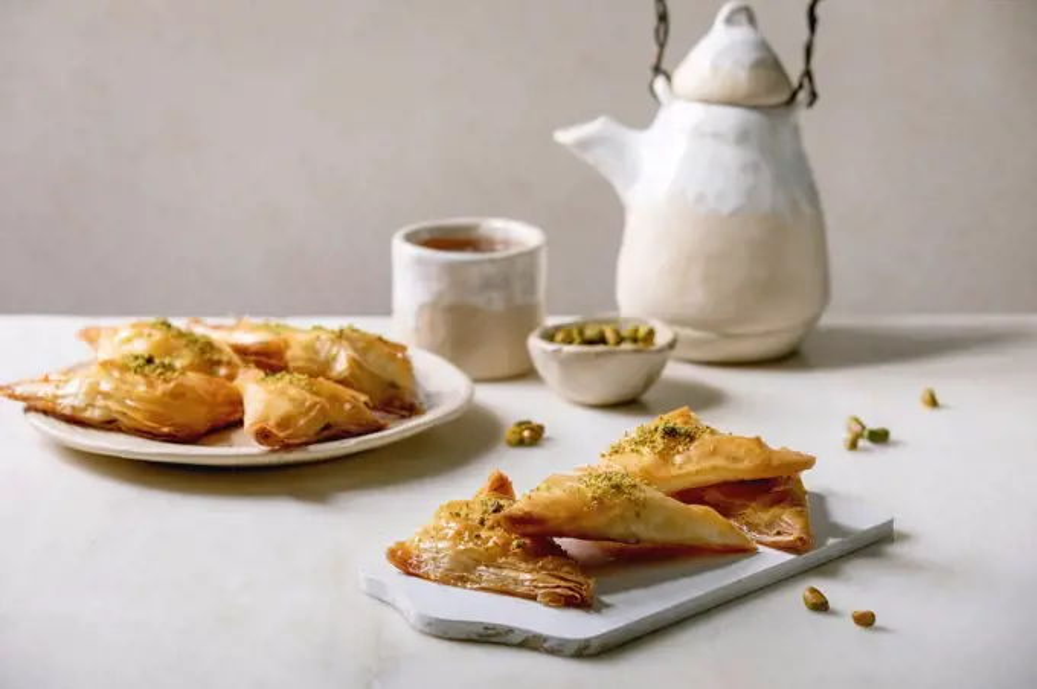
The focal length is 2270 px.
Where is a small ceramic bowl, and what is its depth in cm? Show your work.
Position in the image: (600, 363)
Edge pixels: (534, 365), (665, 362)
Span in the image = √((665 - 534)² + (365 - 362)²) = 131 px
True span ≈ 7.2 cm
Distance from the camera = focal length × true span / span in the image = 2270 × 7.2 / 131 = 124.8 cm
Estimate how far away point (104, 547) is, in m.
1.057
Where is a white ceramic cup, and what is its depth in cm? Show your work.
Position in the image: (470, 293)
Edge pixels: (403, 229), (531, 363)
Span in the image = √((531 - 403)² + (363 - 229)²) = 185 px
True span ≈ 10.7 cm
Distance from the camera = focal length × true span / span in the image = 2270 × 10.7 / 185 = 131.3 cm
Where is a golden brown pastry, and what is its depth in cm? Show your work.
Position in the image: (618, 514)
Edge pixels: (508, 508), (752, 544)
Span in the image = √((752 - 508)² + (544 - 508)²) = 247 px
True span ≈ 10.9 cm
Distance from the camera = focal length × true span / span in the image = 2270 × 10.9 / 247 = 100.2 cm
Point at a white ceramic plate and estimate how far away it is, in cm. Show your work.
Position in the image: (246, 451)
Edge pixels: (38, 430), (468, 403)
Span in the image = √((468 - 38)² + (430 - 403)²) = 431 px
True span ≈ 21.7 cm
Distance from the camera = focal length × true span / span in the image = 2270 × 21.7 / 431 = 114.3 cm
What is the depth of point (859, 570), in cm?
102.8
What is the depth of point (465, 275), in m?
1.300
